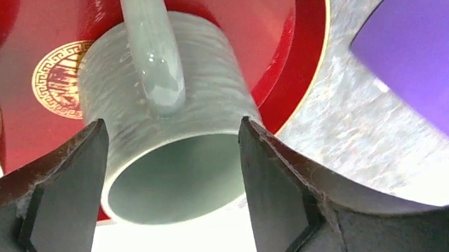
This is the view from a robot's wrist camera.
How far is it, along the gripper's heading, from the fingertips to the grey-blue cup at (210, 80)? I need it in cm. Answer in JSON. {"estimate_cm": 3.6}
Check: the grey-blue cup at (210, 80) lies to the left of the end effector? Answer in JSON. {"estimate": false}
